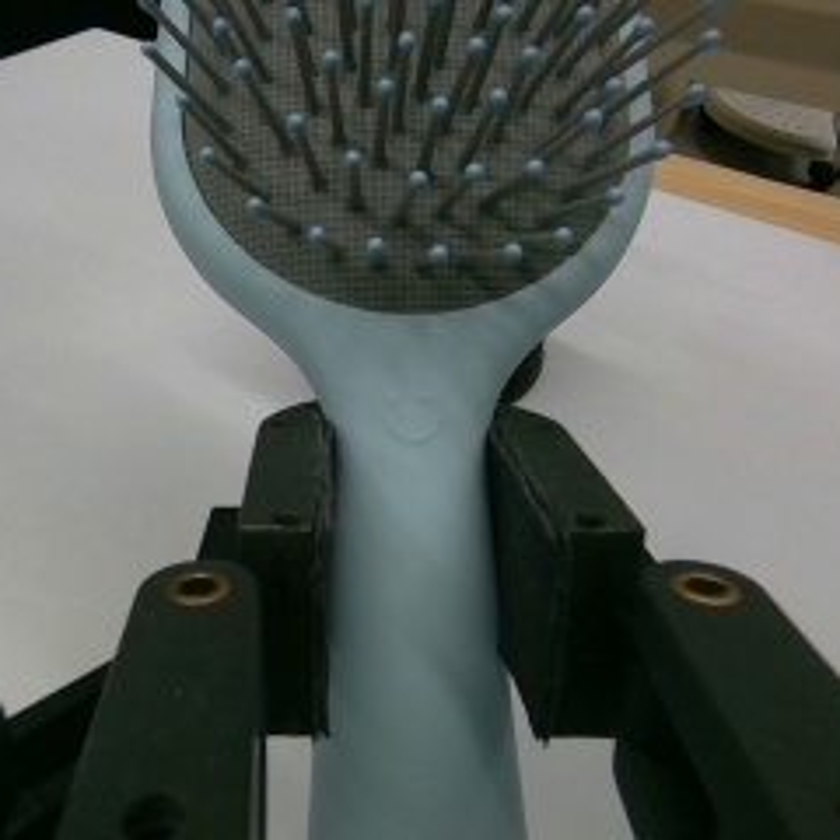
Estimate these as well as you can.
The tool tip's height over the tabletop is 9.9 centimetres.
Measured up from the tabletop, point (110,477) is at 0.0 centimetres.
